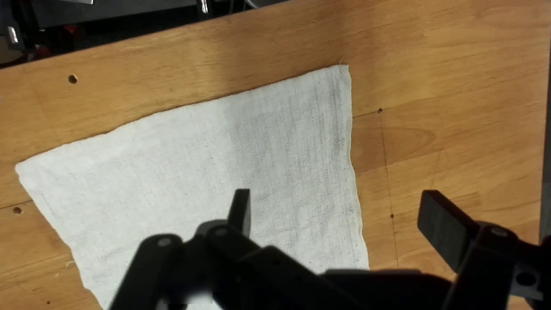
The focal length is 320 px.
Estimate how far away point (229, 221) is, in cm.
12.5
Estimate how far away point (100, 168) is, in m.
0.363
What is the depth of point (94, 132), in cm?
35.2
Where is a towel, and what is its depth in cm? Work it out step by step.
Location: (215, 159)
Opposite edges: (43, 215), (352, 166)
Size in the image = √((352 - 43)² + (215 - 166)²) = 313 px
Real size ≈ 37.6 cm
Distance = focal length × real size / size in the image = 320 × 37.6 / 313 = 38.4 cm
